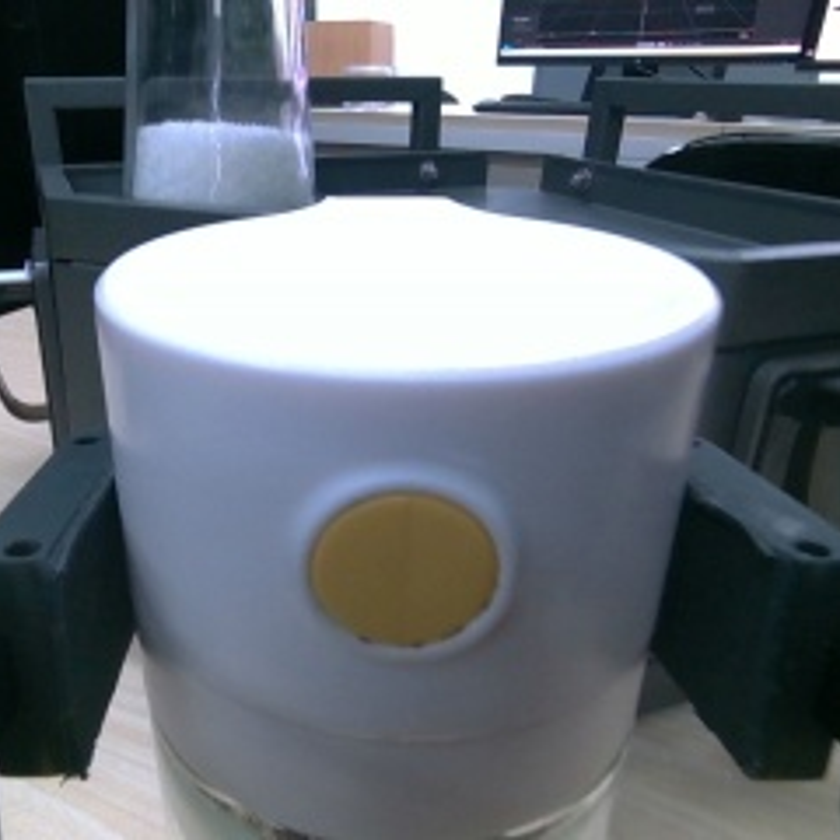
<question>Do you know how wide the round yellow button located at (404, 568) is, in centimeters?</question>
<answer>1.6 centimeters</answer>
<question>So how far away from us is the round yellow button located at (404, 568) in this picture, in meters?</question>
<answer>0.063 meters</answer>
